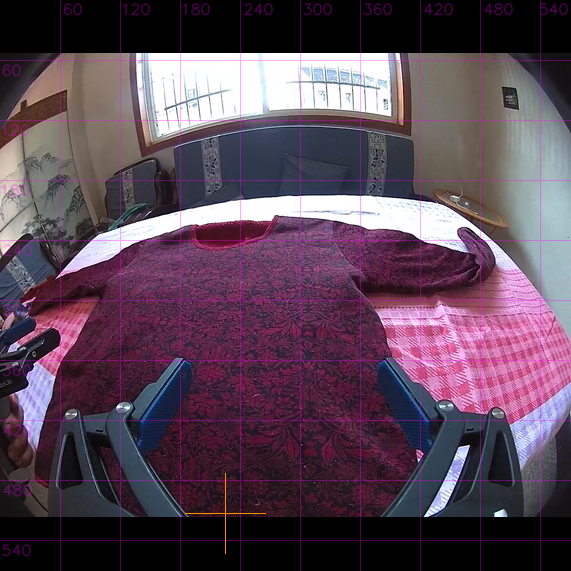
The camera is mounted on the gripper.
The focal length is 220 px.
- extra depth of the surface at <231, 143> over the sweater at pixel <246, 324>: 0.848 m
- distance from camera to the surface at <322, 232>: 0.362 m
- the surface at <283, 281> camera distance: 0.268 m
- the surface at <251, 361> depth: 0.191 m
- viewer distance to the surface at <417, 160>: 1.077 m
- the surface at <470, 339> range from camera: 0.201 m
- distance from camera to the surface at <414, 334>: 0.222 m
